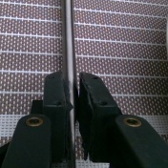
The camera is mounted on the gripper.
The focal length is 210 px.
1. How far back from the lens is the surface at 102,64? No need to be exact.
about 132 millimeters
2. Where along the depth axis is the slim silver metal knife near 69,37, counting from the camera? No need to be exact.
about 117 millimeters
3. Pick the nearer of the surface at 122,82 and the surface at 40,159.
the surface at 40,159
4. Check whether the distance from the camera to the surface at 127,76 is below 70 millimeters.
nope
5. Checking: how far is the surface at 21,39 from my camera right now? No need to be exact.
about 122 millimeters
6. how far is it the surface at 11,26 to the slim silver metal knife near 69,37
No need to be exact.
about 39 millimeters
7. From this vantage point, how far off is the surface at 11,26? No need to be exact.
about 124 millimeters
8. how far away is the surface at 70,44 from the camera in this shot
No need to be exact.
about 112 millimeters
